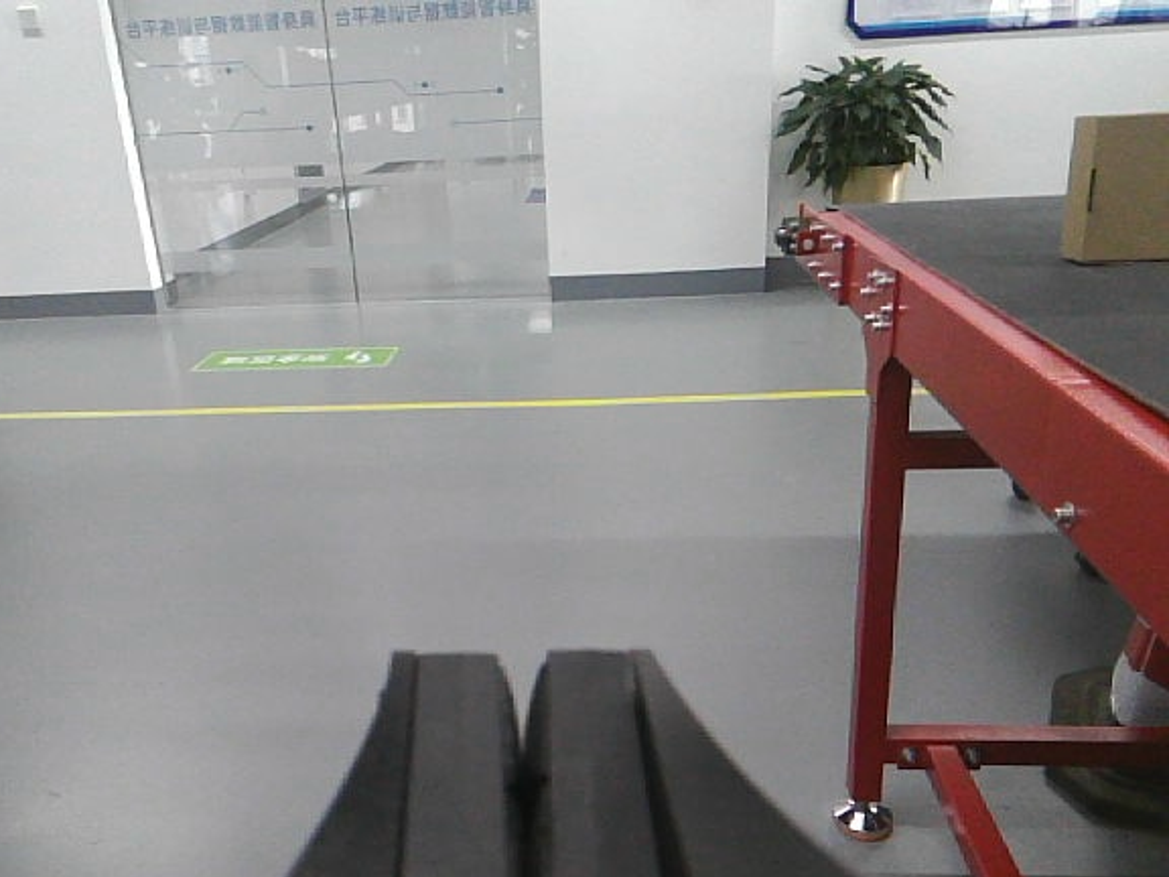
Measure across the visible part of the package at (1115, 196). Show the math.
Actual size ≈ 15.6 cm
Endpoints: (1115, 116), (1115, 260)
Size in pixels = 260 − 116 = 144 px
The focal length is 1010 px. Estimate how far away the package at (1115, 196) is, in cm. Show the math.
Distance = focal length × actual size / size in pixels = 1010 × 15.6 / 144 = 109.4 cm
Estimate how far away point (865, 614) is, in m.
1.344
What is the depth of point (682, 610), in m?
1.886
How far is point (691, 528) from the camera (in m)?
2.198
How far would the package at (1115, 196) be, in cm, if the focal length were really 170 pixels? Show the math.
Distance = focal length × actual size / size in pixels = 170 × 15.6 / 144 = 18.4 cm
